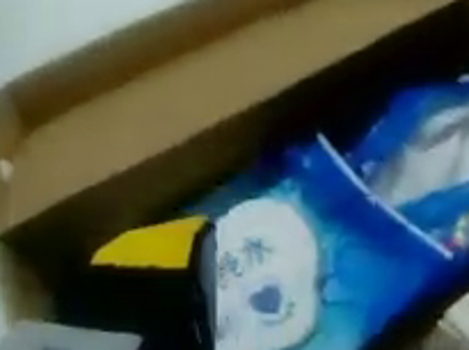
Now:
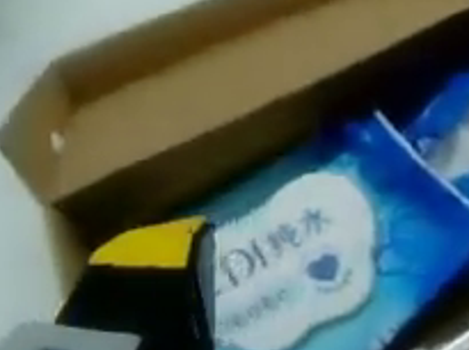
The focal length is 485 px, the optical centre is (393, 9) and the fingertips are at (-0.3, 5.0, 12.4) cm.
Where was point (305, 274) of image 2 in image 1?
[248, 306]
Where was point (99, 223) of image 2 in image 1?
[45, 254]
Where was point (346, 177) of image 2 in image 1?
[288, 204]
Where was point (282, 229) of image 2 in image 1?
[224, 259]
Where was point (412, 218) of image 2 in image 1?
[356, 247]
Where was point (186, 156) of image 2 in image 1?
[131, 182]
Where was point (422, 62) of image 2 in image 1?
[370, 78]
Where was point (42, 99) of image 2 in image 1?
out of view
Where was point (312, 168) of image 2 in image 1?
[253, 194]
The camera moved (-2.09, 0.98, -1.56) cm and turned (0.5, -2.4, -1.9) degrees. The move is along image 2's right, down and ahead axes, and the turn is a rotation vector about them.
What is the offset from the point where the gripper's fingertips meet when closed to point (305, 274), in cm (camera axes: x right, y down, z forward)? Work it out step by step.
Same point in image 1: (248, 306)
Lens distortion: too large to triangulate
Estimated depth ≈ 19.8 cm
Right of the camera ≈ -4.1 cm
Down from the camera ≈ 12.3 cm
From the fingertips = (right, down, depth) − fingertips = (-4.1, 12.3, 19.8) − (-0.3, 5.0, 12.4) = (-3.8, 7.3, 7.4) cm
If I closed now, would that point be between the fingertips? no
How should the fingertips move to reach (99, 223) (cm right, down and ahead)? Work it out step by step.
Same point in image 1: (45, 254)
Lens distortion: too large to triangulate
Estimated depth ≈ 18.7 cm
Right of the camera ≈ -14.3 cm
Down from the camera ≈ 10.4 cm
From the fingertips = (right, down, depth) − fingertips = (-14.3, 10.4, 18.7) − (-0.3, 5.0, 12.4) = (-14.0, 5.4, 6.3) cm
If I closed now, would that point be between the fingertips? no
